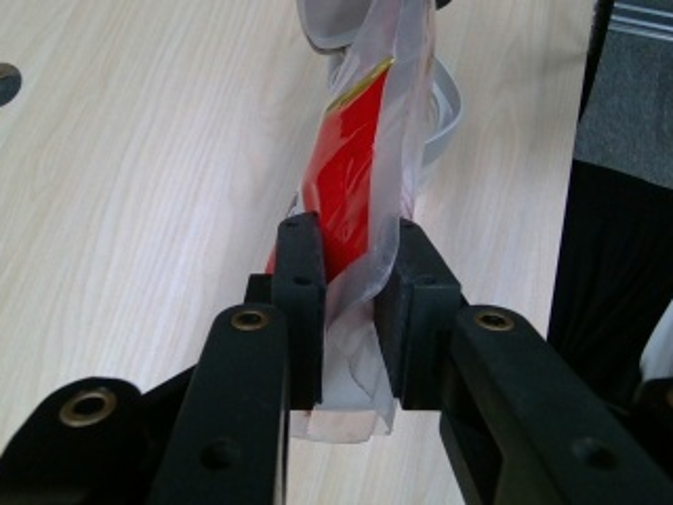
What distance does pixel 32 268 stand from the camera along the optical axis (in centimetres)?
35.5

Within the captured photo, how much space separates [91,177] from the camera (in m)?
0.377

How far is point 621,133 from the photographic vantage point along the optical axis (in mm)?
1075

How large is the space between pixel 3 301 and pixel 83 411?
370mm

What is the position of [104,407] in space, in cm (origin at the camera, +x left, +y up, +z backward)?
(3.1, -2.1, -6.0)

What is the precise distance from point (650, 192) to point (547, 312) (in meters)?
0.221

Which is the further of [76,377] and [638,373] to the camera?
[638,373]

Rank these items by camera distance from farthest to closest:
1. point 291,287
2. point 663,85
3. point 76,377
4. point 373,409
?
point 663,85 → point 76,377 → point 373,409 → point 291,287

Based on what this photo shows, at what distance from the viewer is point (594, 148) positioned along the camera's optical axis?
106.1 centimetres

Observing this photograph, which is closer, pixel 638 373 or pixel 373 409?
pixel 373 409

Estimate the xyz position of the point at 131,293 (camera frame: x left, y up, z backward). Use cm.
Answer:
(16.2, -3.2, -35.0)

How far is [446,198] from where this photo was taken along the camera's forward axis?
1.226 ft

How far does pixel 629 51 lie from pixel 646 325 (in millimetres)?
1010

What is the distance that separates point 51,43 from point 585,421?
20.31 inches

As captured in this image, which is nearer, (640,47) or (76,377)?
(76,377)

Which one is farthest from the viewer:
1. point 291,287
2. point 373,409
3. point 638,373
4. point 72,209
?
point 638,373

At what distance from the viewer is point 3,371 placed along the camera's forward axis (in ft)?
1.092

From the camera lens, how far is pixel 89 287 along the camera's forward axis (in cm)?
35.1

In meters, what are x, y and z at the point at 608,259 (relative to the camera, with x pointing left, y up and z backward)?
(-0.252, -0.007, -0.434)

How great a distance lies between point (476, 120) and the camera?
39.3 centimetres

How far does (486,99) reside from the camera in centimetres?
39.9

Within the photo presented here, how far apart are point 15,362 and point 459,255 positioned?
0.353 m

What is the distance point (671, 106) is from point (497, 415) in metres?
1.335
